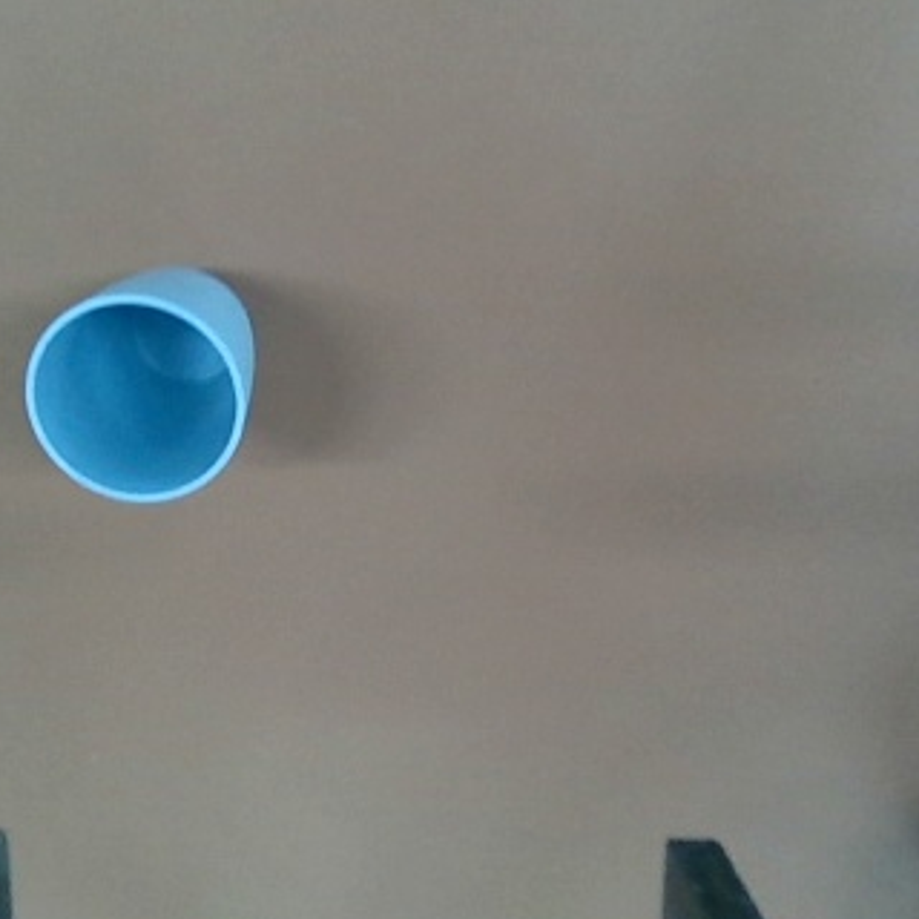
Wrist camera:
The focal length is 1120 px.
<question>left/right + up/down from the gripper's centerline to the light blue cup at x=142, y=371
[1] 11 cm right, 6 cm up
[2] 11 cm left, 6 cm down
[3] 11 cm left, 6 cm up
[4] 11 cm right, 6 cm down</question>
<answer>[3]</answer>
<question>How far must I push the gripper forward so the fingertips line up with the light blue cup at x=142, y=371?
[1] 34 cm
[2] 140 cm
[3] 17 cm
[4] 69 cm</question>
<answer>[1]</answer>
